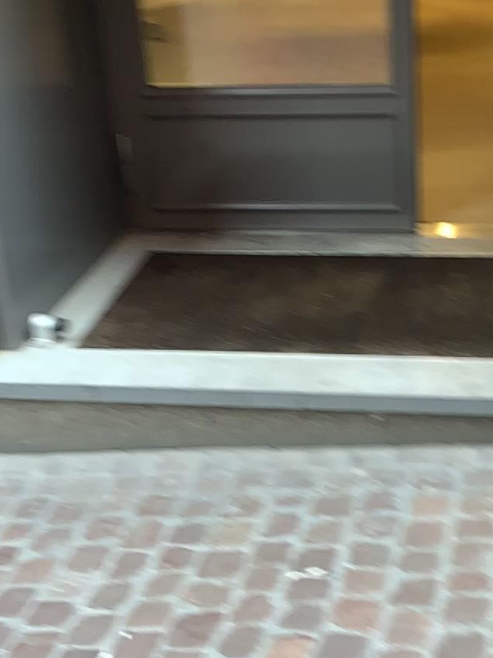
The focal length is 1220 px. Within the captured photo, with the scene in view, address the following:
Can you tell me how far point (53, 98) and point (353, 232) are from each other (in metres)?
0.99

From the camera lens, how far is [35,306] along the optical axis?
353cm

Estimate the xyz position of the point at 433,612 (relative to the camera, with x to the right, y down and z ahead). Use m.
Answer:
(0.37, 0.56, 2.39)

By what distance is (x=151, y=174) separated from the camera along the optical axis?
3.99m

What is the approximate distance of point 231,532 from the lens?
2.76 m

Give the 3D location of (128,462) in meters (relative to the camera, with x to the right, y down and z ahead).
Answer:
(-0.29, 0.33, 3.09)

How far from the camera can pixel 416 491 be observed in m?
2.78

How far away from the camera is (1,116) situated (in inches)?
132

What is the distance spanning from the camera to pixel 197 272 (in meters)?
3.66

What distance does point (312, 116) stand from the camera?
3.78m

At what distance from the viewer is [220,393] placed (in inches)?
120

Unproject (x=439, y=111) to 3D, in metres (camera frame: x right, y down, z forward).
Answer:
(0.78, -0.89, 4.92)

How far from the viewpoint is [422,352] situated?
3005mm
